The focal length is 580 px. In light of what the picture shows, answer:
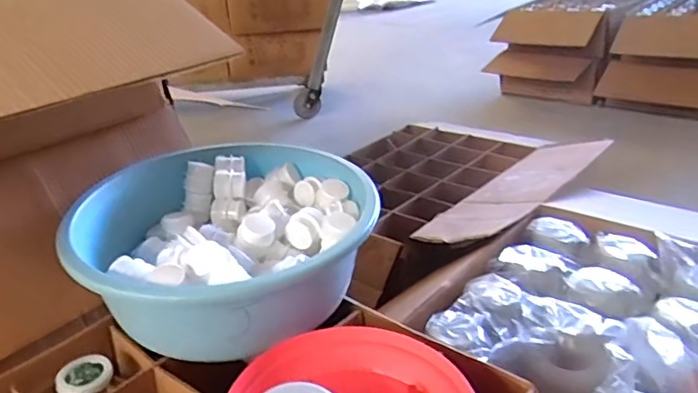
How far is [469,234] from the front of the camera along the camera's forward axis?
3.784 ft

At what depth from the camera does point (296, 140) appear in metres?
2.96

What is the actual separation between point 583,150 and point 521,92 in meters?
1.38

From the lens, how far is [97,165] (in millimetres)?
817

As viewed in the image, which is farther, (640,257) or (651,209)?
(651,209)

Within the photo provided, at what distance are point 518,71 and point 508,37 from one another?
9.02 inches

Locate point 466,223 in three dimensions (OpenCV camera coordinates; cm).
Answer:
(25.1, 5.8, 123.8)

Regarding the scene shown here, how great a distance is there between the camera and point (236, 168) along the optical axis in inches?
32.28

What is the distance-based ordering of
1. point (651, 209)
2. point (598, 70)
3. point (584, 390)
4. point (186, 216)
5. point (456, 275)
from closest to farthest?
point (186, 216) → point (584, 390) → point (456, 275) → point (651, 209) → point (598, 70)

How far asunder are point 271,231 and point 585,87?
2252 mm

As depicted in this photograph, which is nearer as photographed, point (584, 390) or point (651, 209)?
point (584, 390)

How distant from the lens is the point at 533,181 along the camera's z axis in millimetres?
1412

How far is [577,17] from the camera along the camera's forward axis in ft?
8.77

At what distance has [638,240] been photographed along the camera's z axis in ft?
3.55

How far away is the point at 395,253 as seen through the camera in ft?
4.13

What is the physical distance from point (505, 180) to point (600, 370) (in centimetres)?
67.5

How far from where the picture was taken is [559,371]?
902mm

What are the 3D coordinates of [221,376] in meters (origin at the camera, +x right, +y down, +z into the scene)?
(-0.138, 0.195, 0.624)

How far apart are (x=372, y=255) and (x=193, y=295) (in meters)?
0.75

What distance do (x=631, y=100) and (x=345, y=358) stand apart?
232.7 centimetres

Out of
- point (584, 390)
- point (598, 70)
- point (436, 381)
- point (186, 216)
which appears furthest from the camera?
point (598, 70)

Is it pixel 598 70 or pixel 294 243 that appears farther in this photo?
pixel 598 70

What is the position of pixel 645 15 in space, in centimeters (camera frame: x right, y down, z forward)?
(128.6, -78.4, 249.9)
